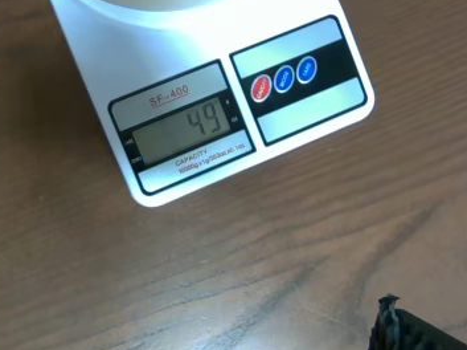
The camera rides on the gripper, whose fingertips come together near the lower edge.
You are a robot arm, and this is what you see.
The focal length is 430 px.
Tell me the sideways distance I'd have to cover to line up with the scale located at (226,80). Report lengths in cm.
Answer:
2.9 cm right.
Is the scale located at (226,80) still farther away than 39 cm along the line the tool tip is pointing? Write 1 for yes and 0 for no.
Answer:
0
